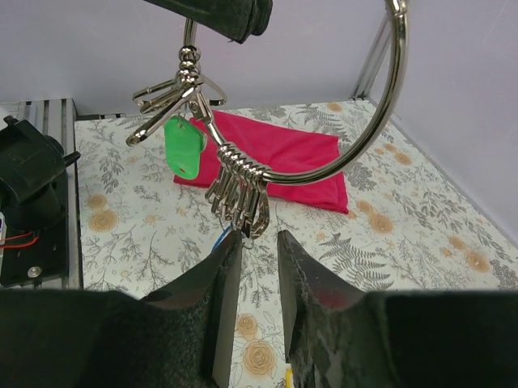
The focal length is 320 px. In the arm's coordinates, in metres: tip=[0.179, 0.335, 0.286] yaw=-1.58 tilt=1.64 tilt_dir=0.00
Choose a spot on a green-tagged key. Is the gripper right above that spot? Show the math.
Green-tagged key: pixel (184, 137)
Spot straight below the gripper: (260, 237)
Offset right in the picture ~ -0.041 m
Offset up in the picture ~ 0.040 m
Picture right, in the arm's axes = (cos(yaw), sin(yaw)) = (cos(-1.58), sin(-1.58)) = (-0.009, -1.000)
Picture up, in the arm's axes = (-sin(yaw), cos(yaw)) = (1.000, -0.009)
Move = offset right * picture right + offset up * picture up = -0.041 * (-0.009, -1.000) + 0.040 * (1.000, -0.009) = (0.040, 0.041) m
New position = tip + move = (0.179, 0.335) + (0.040, 0.041) = (0.219, 0.376) m
Length of the move = sqrt(0.040**2 + 0.041**2) = 0.057 m
Lined up (within 0.02 m)? 0.057 >= 0.02, so no
